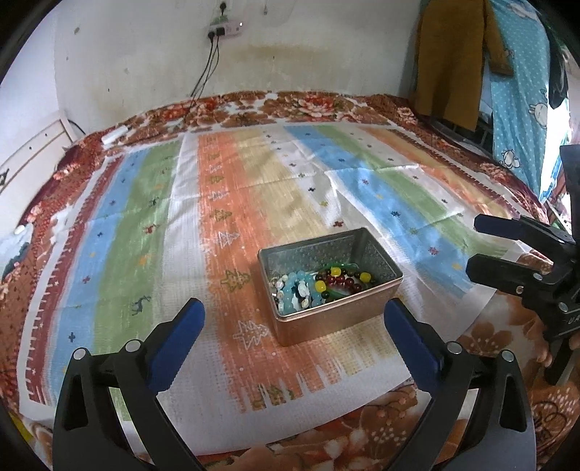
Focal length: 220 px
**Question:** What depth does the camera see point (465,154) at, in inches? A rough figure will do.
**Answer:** Estimated at 30 inches.

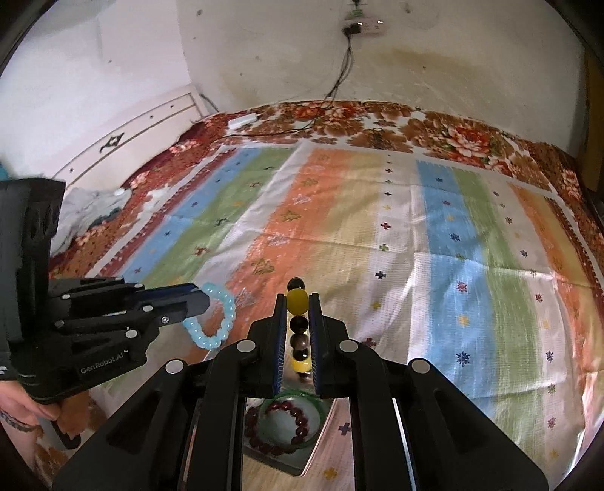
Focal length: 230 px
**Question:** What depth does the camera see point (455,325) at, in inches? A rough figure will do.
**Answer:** Estimated at 10 inches.

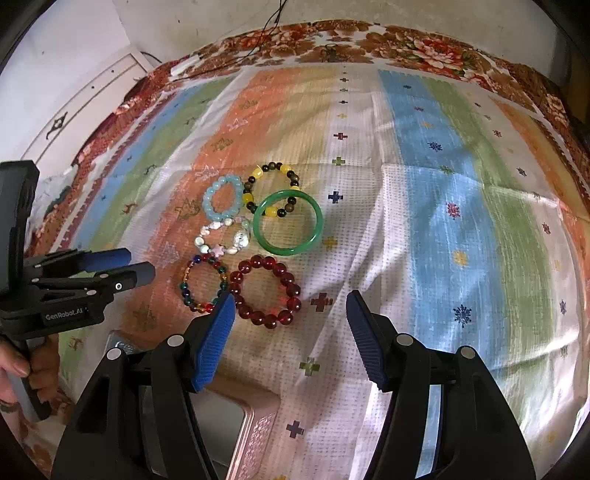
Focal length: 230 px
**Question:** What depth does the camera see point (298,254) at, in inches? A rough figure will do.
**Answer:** Estimated at 9 inches.

